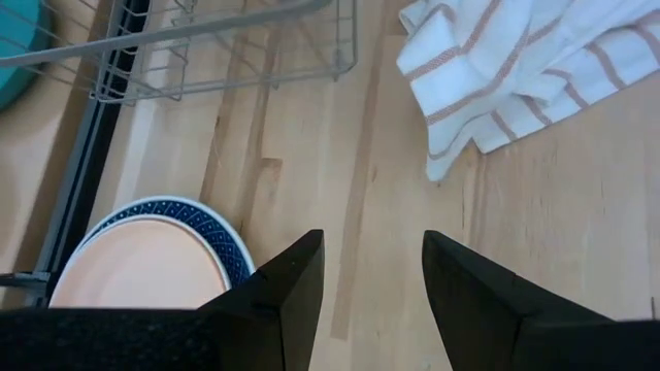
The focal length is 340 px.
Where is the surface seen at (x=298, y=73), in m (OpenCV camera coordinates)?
(-0.037, -0.126, 0.362)

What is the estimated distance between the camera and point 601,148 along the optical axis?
273 millimetres

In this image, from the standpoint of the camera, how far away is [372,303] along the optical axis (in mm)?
288

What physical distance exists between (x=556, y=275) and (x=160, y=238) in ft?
1.139

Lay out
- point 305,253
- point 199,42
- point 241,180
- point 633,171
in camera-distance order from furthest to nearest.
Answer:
point 199,42 > point 241,180 > point 633,171 > point 305,253

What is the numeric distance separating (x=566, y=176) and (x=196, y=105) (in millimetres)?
380

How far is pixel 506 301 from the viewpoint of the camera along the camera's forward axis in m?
0.061

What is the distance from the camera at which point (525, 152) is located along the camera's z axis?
287mm

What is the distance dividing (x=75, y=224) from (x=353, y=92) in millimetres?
343

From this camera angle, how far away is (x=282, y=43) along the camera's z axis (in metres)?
0.376

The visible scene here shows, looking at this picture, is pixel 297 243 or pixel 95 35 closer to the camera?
pixel 297 243

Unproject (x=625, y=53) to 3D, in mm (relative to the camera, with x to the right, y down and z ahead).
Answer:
(242, -113, 273)

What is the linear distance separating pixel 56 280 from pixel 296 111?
31.1 centimetres

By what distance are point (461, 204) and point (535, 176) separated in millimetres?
65

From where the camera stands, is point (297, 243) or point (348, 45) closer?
point (297, 243)

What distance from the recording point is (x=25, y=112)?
1.528ft

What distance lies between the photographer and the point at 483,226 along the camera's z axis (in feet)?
0.922

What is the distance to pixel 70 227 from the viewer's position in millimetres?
370

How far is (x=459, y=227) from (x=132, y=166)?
0.363m

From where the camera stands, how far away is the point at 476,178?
0.291 meters

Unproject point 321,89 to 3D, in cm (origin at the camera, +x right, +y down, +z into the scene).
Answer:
(-1.2, -10.5, 35.0)

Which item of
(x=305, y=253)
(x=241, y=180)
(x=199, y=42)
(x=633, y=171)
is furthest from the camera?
(x=199, y=42)
